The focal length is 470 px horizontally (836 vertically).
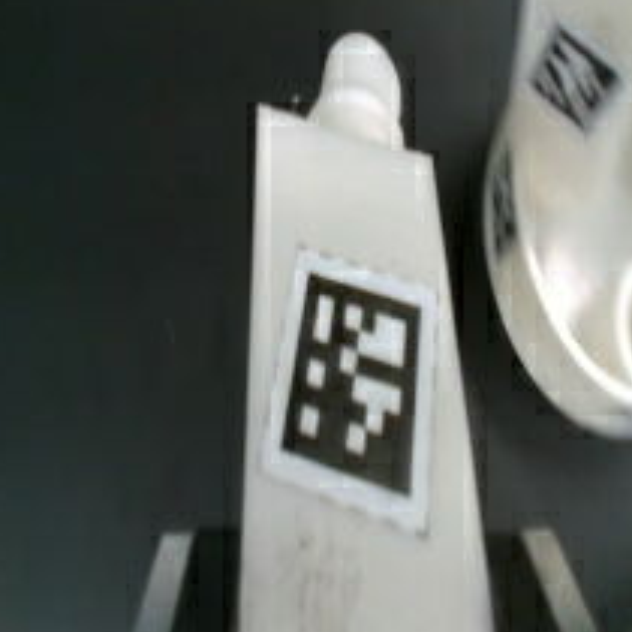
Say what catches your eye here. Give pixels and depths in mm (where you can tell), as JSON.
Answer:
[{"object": "seat", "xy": [570, 254], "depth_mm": 190}, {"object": "white leg", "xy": [350, 314]}]

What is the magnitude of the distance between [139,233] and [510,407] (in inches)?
6.30

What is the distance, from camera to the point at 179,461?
7.58 inches

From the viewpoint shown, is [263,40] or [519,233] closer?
[519,233]

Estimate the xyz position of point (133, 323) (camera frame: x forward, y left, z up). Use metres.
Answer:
(0.200, 0.076, -0.002)

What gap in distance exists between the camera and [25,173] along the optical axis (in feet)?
0.686

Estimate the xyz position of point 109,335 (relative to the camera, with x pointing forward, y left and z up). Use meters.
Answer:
(0.199, 0.085, -0.005)

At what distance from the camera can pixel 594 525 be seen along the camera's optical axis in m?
0.187

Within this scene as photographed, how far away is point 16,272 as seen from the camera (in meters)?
0.203

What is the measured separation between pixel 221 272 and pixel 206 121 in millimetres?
40

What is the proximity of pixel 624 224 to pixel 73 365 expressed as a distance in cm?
22.7

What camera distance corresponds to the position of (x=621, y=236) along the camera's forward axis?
19.1 centimetres

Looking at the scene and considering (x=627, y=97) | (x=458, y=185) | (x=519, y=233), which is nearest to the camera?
(x=627, y=97)

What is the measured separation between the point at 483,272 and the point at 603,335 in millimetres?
46

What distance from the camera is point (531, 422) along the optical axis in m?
0.192

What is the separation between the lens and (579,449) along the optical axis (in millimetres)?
190

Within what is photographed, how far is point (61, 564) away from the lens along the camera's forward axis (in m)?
0.189

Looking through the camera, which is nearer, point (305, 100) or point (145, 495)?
point (145, 495)
